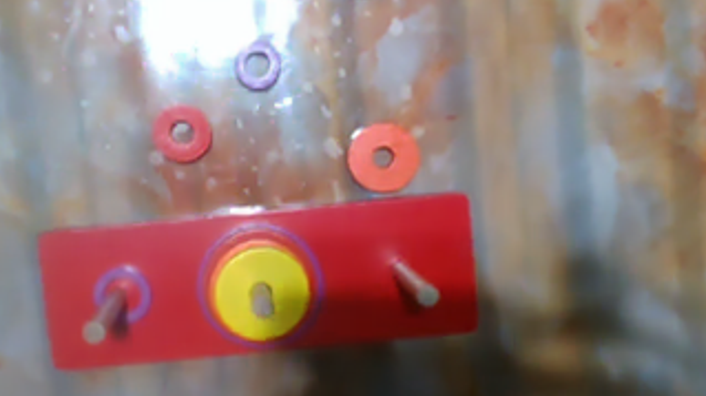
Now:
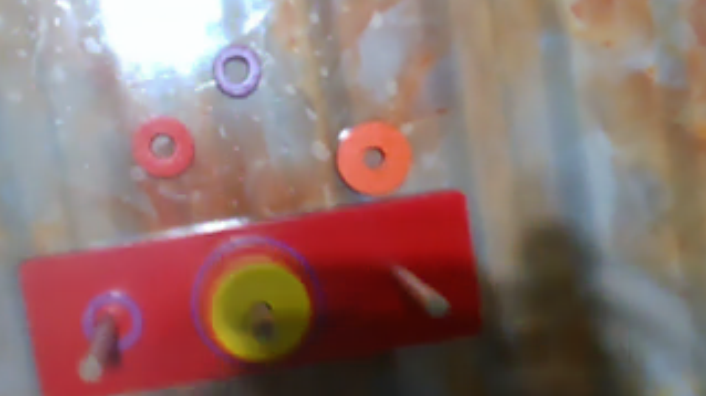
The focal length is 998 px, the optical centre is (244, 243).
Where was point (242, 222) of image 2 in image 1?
[253, 210]
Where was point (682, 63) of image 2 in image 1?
[692, 86]
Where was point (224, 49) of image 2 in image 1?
[248, 45]
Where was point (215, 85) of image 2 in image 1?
[236, 78]
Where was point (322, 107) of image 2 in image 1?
[337, 106]
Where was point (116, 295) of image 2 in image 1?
[128, 270]
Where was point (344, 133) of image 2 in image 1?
[356, 132]
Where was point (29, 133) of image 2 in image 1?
[58, 112]
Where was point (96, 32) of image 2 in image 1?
[127, 20]
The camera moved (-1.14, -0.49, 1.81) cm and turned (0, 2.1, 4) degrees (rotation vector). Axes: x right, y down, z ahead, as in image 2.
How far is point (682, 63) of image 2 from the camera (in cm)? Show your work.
In image 1: (692, 86)
Lens distortion: small
With the camera's turn undone = (692, 86) rotated by (0, -2.1, -4) degrees = (637, 59)
Shift in x = 637 - 682 = -45 px
Pixels from centre = 637 - 244 = 393 px
Depth = (focal length · move right - pixels from centre · move ahead) / shift = (998 · (-1.14) - 393 · 1.81) / (-45) = (-1137.72 - 711.33) / (-45) = -1849.05 / (-45) = 41.1 cm
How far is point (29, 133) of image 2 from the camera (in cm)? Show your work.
In image 1: (58, 112)
Lens distortion: small
With the camera's turn undone = (58, 112) rotated by (0, -2.1, -4) degrees = (11, 126)
Shift in x = 11 - 29 = -18 px
Pixels from centre = 11 - 244 = -233 px
Depth = (focal length · move right - pixels from centre · move ahead) / shift = (998 · (-1.14) - (-233) · 1.81) / (-18) = (-1137.72 - (-421.73)) / (-18) = -715.99 / (-18) = 39.8 cm
